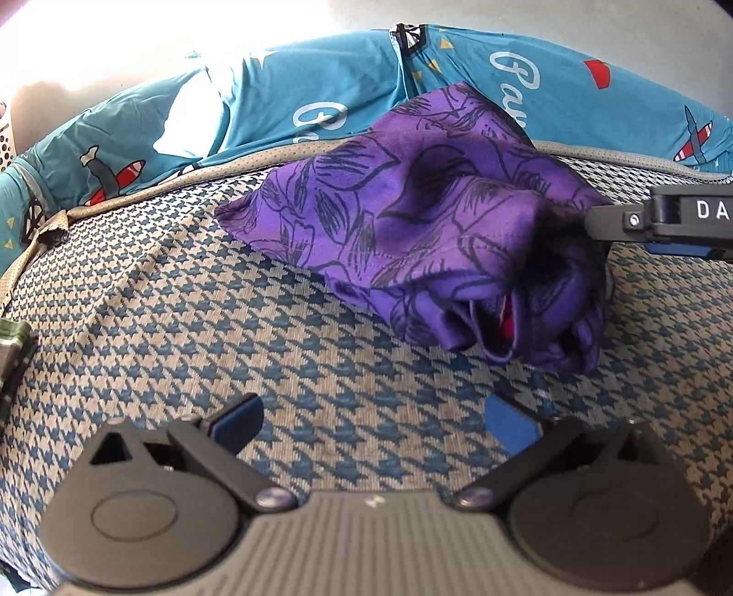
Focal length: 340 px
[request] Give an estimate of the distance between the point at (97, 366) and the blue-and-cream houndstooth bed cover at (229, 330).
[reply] 13.8 centimeters
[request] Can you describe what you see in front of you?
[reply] A crumpled purple cloth with a dark leaf-like pattern lies on a houndstooth cover, with turquoise printed fabric along the back and gripper parts in the foreground.
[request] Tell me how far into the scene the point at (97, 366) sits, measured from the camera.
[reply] 22.5 centimeters
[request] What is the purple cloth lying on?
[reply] The purple cloth is lying on the houndstooth-patterned cover.
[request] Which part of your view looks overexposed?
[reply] The upper left
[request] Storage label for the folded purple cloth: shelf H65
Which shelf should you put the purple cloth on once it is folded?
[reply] Shelf H65
